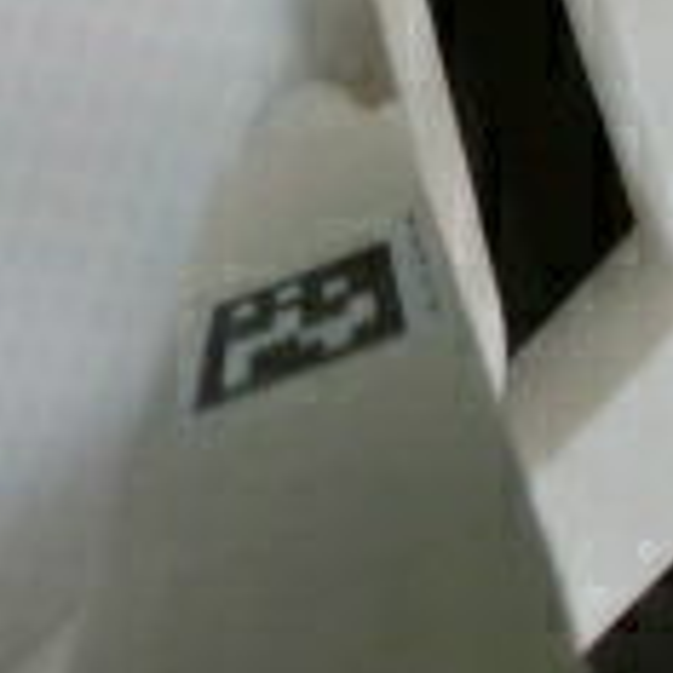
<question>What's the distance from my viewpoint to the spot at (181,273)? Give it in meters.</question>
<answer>Around 0.172 m.</answer>
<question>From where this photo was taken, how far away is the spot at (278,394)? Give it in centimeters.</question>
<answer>Around 7.7 cm.</answer>
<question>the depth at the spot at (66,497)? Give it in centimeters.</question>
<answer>Around 17.8 cm.</answer>
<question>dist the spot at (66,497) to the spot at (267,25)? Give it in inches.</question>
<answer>Around 2.6 in.</answer>
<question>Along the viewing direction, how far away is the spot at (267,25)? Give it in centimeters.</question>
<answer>Around 16.5 cm.</answer>
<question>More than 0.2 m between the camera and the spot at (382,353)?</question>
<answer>No.</answer>
